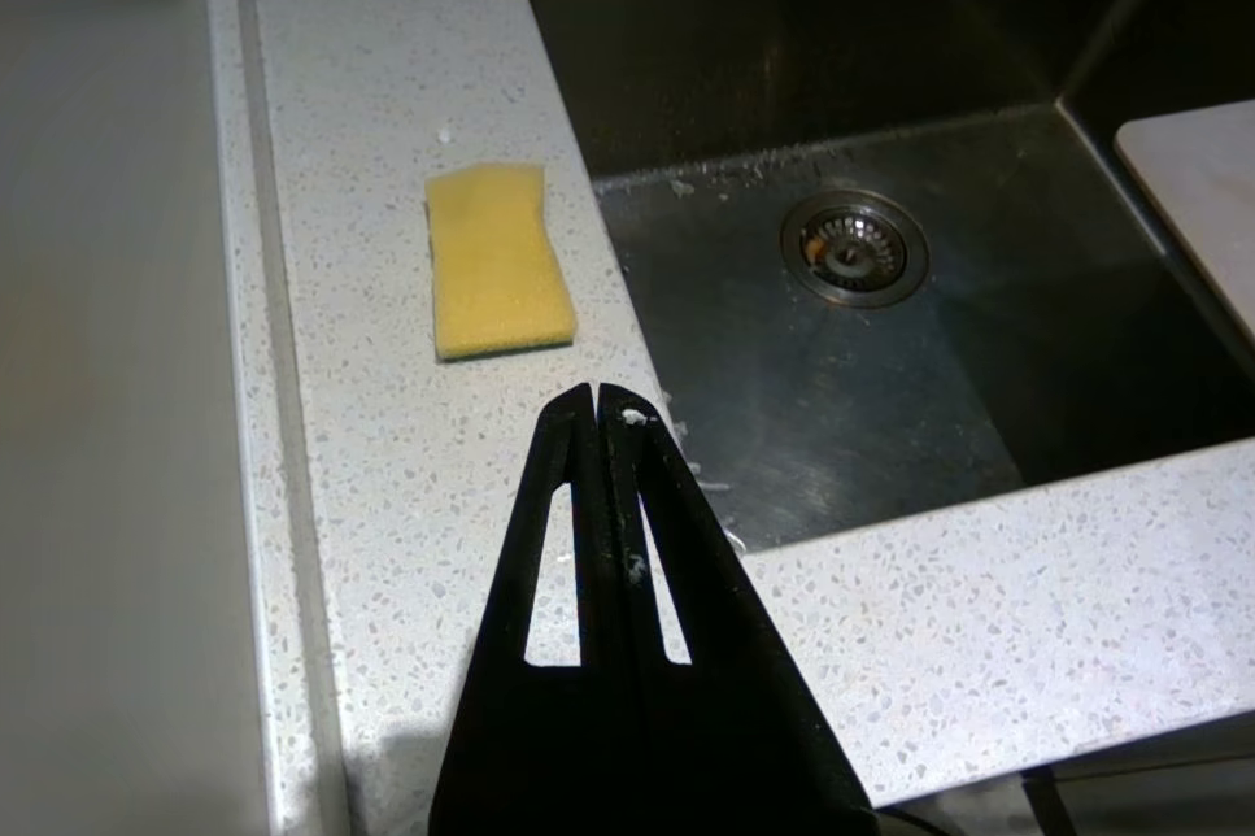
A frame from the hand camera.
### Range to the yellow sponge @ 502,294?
35.2 cm

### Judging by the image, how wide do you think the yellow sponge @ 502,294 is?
5.0 cm

